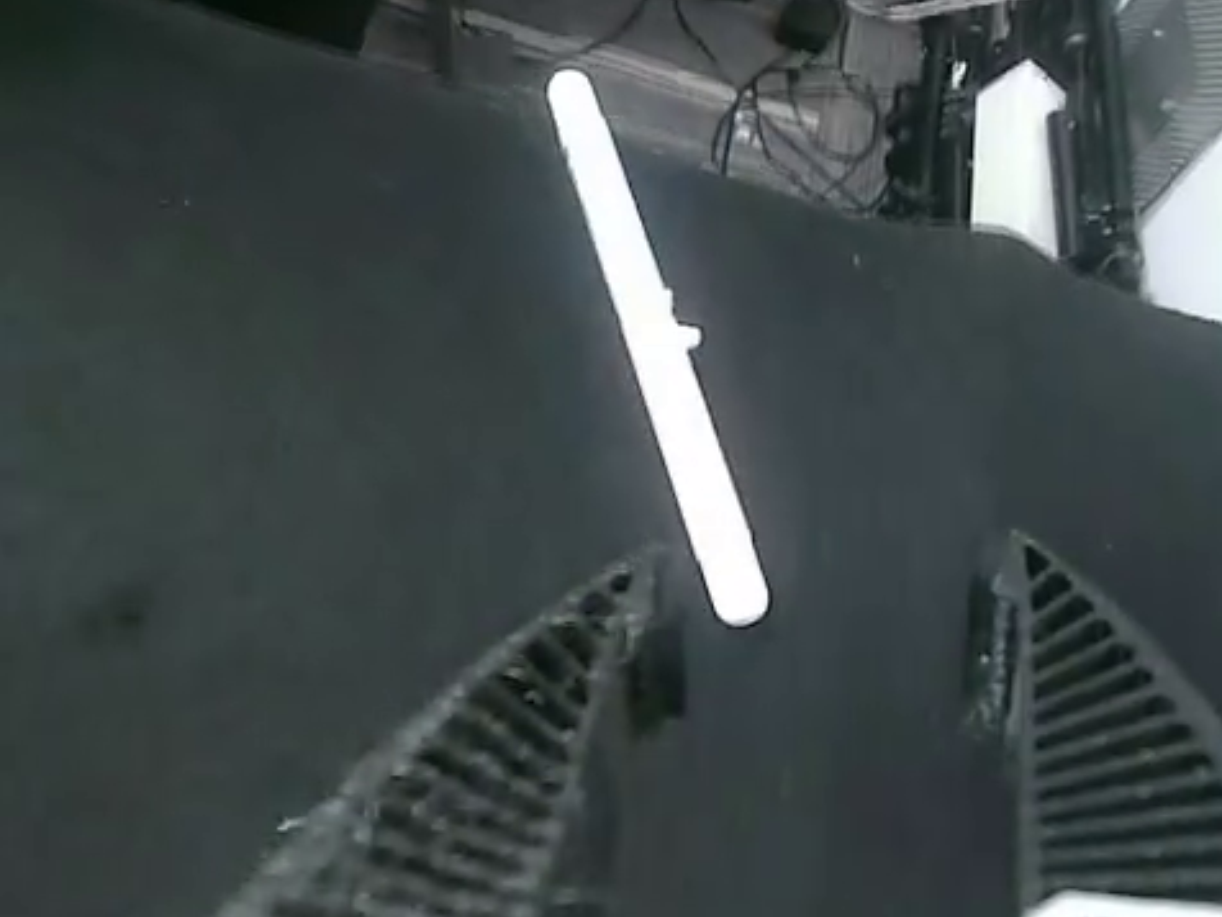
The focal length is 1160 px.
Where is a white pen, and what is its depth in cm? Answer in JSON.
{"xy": [653, 358], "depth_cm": 25.4}
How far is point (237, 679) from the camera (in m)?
0.209
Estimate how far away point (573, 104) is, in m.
0.277
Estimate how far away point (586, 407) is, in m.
0.248
